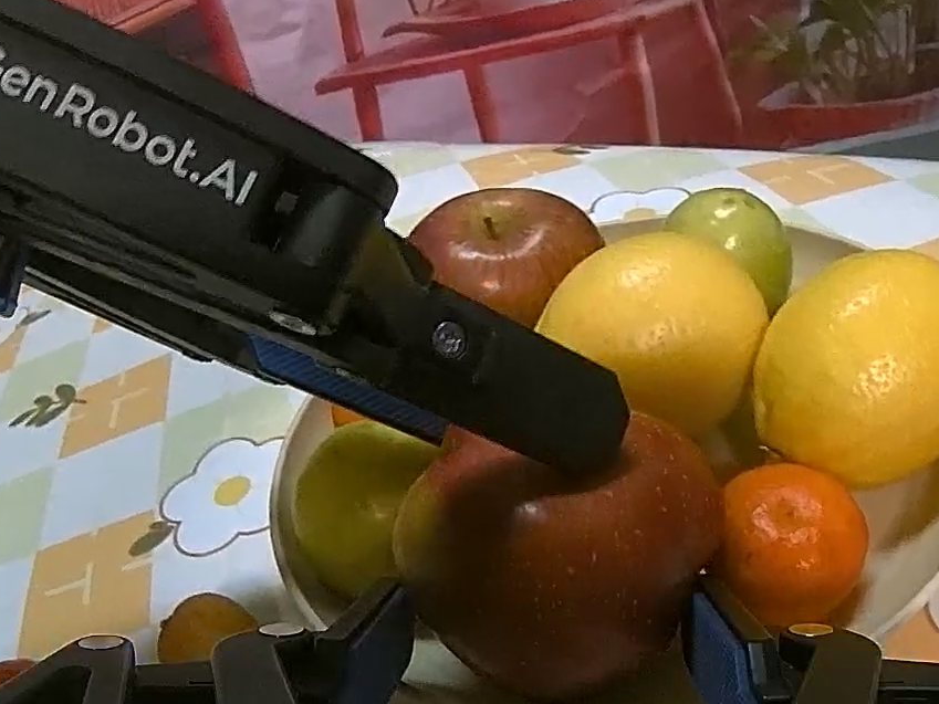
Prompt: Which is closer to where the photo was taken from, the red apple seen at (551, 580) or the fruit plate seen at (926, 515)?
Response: Should be the red apple.

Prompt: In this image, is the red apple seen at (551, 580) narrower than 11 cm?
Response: yes

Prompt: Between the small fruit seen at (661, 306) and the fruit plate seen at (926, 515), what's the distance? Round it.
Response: Best guess: 8 cm.

